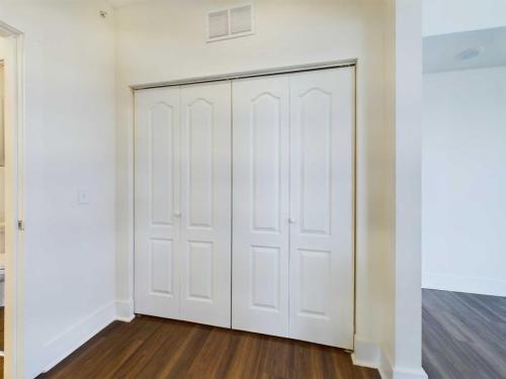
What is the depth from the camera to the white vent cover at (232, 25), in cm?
182.3
